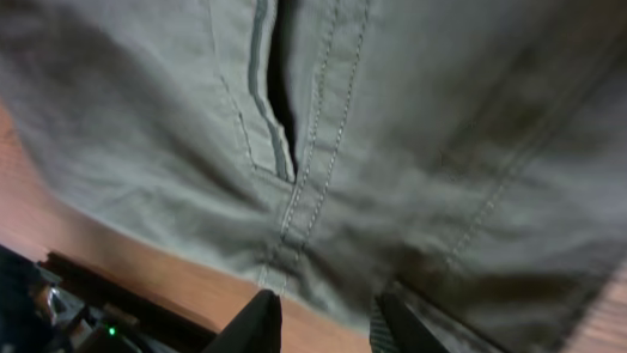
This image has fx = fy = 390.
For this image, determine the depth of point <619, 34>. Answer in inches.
3.4 in
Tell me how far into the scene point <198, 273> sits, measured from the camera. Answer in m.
0.283 m
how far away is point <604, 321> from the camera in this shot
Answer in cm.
13.7 cm
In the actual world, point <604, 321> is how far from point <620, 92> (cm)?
9.1 cm
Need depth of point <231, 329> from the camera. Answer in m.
0.072 m
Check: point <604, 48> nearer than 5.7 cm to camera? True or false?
false
